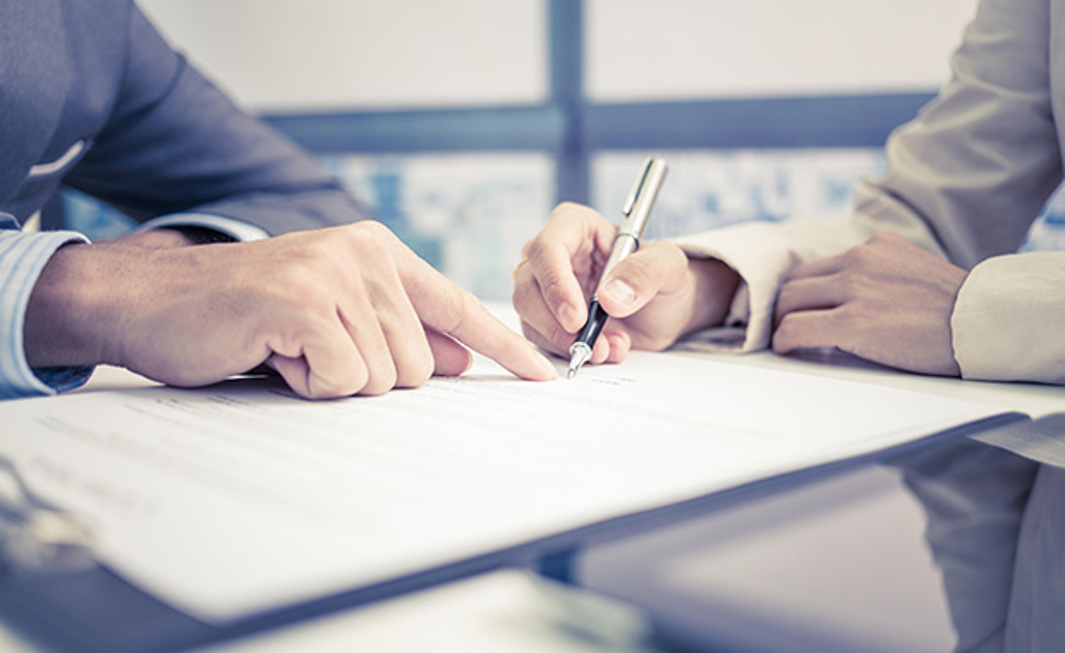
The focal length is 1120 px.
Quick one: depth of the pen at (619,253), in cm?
The depth of the pen at (619,253) is 59.6 cm.
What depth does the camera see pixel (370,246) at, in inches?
Along the camera's viewing axis, pixel (370,246) is 19.2 in out.
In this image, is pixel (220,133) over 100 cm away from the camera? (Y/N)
N.
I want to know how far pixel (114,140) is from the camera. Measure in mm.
Pixel (114,140) appears at a camera distance of 806 mm.
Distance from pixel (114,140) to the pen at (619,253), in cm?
The pen at (619,253) and pixel (114,140) sit about 41.7 cm from each other.
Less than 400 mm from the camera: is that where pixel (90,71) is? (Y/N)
N.
